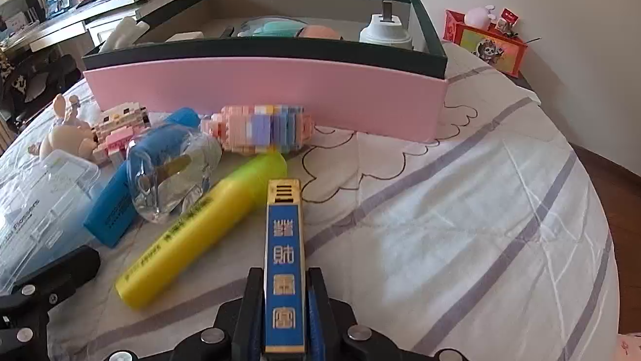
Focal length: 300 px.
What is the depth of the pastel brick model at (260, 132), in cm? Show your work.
Physical size ≈ 2.3 cm
Opposite edges: (260, 105), (260, 151)
Size in the image = 151 − 105 = 46 px
Distance = focal length × physical size / size in the image = 300 × 2.3 / 46 = 15.0 cm
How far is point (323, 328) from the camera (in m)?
0.079
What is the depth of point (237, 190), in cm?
13.3
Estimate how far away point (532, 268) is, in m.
0.107
